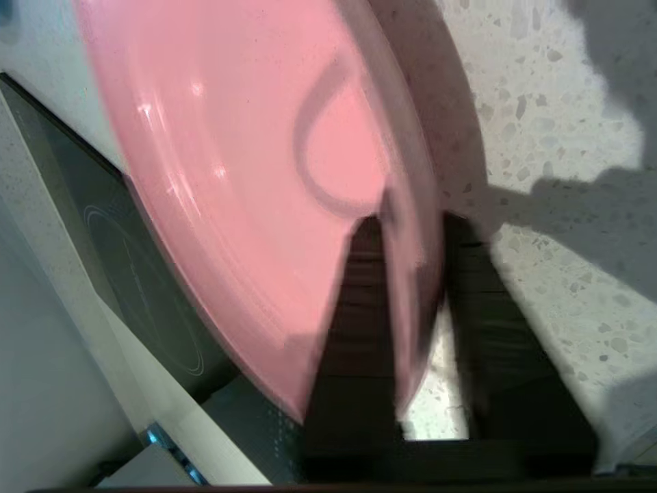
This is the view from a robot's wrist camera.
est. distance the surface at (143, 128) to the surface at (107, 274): 335 mm.
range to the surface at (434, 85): 119 mm.
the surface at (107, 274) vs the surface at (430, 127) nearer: The surface at (430, 127).
